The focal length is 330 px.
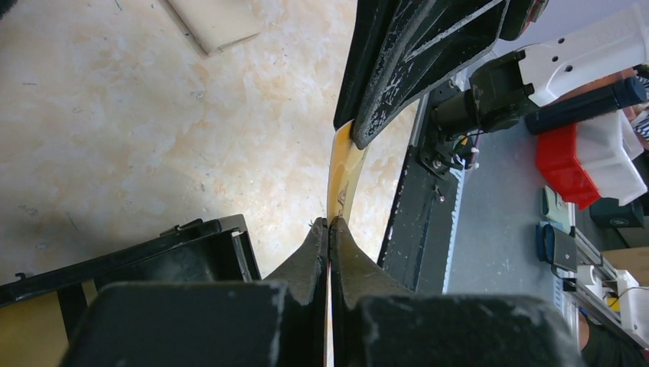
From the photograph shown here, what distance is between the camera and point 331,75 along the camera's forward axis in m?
0.421

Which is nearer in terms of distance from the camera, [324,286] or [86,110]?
[324,286]

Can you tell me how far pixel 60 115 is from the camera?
0.241m

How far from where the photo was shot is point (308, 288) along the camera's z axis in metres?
0.076

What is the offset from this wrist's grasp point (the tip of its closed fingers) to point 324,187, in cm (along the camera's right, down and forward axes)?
(-0.7, -1.4, 22.9)

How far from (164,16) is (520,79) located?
405 mm

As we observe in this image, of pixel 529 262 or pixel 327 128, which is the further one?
pixel 529 262

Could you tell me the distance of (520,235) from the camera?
640mm

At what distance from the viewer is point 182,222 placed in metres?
0.278

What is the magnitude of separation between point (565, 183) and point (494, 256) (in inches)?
13.38

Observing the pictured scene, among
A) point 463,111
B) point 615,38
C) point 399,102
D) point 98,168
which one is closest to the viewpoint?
point 399,102

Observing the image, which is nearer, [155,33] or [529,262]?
[155,33]

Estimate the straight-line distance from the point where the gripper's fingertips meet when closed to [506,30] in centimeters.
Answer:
11.4

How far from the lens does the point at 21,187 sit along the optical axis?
220 mm

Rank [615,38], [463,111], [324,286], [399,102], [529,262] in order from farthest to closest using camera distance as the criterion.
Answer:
[529,262]
[463,111]
[615,38]
[399,102]
[324,286]

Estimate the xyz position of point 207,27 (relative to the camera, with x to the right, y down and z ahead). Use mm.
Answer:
(-115, -147, 310)

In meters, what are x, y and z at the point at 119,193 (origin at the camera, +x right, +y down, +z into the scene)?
(-0.163, 0.008, 0.254)

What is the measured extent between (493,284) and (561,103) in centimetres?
45.5

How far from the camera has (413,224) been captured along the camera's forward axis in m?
0.456

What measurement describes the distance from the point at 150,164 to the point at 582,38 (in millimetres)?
463

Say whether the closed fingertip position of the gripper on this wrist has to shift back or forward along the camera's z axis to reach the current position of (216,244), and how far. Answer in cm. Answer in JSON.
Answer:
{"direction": "forward", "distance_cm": 12.6}

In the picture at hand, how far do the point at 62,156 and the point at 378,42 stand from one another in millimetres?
246

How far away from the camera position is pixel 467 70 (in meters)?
0.631

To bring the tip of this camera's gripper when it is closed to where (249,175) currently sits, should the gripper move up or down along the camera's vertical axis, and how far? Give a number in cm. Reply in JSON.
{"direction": "up", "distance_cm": 2.7}

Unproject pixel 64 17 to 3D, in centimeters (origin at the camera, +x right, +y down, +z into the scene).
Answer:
(-20.8, -13.0, 25.6)

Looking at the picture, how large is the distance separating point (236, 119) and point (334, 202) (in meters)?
0.220

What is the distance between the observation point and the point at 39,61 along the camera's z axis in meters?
0.240
